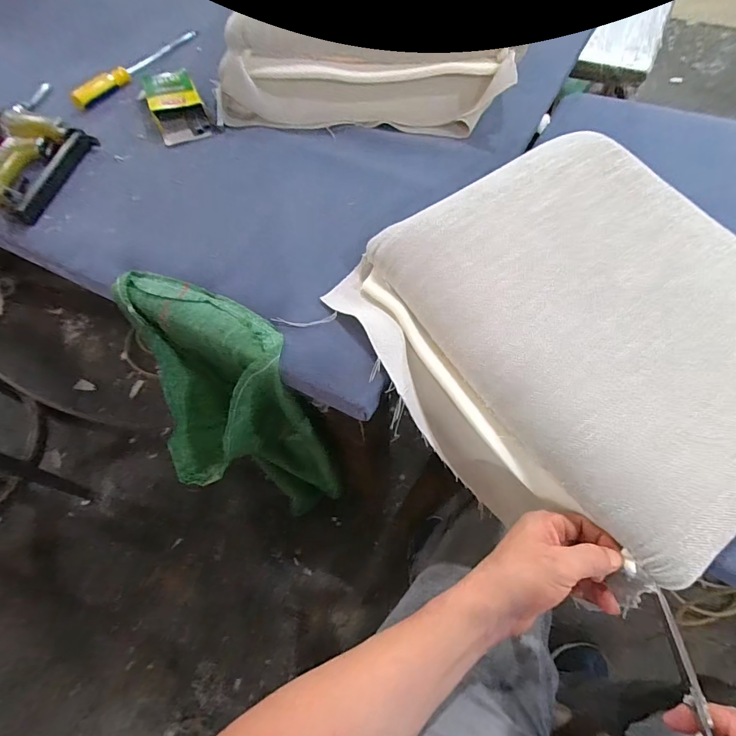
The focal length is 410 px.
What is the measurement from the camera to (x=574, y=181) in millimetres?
483

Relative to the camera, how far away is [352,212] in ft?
1.799

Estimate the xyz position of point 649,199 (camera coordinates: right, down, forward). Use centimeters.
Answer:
(33.6, -20.0, 48.1)

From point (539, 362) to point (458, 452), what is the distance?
0.132 m

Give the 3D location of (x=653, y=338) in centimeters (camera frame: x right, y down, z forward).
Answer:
(28.3, -2.8, 39.4)

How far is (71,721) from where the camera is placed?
0.931 metres

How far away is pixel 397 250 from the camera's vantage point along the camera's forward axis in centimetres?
45.2

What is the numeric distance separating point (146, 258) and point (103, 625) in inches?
39.29

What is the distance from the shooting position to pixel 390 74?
64.9 centimetres

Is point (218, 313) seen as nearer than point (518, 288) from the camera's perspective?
No

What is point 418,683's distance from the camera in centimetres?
29.9

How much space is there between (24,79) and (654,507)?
1191 millimetres

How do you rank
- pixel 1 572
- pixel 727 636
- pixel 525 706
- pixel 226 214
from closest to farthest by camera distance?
pixel 525 706, pixel 226 214, pixel 727 636, pixel 1 572

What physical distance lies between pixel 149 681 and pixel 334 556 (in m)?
0.497

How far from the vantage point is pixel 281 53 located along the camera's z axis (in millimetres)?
630

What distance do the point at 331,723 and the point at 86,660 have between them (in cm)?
106.3

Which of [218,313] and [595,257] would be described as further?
[218,313]

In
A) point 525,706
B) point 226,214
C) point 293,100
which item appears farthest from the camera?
point 293,100

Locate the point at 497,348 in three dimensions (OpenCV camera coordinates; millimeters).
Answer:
(130, -19, 403)

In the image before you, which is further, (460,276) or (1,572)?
(1,572)

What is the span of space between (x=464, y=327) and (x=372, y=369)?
0.104m

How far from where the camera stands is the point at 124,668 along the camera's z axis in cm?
98.4

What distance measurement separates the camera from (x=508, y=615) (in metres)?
0.321
